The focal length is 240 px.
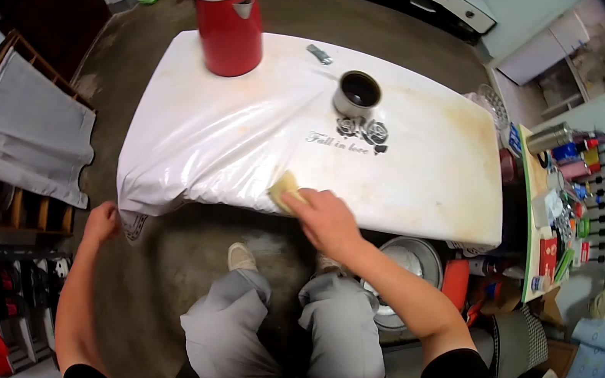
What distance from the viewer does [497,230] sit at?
531mm

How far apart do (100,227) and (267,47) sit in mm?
568

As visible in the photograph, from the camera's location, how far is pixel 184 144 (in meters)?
0.450

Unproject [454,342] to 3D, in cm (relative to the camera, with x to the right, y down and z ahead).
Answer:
(23.3, 22.7, 24.6)

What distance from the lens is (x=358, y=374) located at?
0.333 m

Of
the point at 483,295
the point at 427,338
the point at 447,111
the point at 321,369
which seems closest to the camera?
the point at 427,338

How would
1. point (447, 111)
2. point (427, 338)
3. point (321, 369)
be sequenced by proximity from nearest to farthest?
point (427, 338)
point (321, 369)
point (447, 111)

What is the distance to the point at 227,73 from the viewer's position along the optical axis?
46.5 centimetres

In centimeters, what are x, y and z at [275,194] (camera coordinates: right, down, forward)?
(-5.0, 0.9, 43.7)

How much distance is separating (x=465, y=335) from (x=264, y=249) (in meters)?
0.742

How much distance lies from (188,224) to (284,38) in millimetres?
761

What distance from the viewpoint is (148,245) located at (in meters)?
0.831

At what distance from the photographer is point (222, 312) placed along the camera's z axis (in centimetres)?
37.0

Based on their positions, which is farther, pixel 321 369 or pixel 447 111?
pixel 447 111

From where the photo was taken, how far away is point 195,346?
327 mm

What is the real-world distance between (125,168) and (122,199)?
7.7cm

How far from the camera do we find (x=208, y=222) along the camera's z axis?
881 mm

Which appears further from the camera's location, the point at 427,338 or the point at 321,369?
the point at 321,369

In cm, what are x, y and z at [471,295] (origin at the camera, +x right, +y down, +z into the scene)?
(88.6, 54.0, 90.7)

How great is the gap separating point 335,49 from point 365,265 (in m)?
0.531

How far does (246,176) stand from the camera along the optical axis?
1.514 ft

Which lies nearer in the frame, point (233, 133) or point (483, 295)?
point (233, 133)

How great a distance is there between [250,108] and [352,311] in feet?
1.480
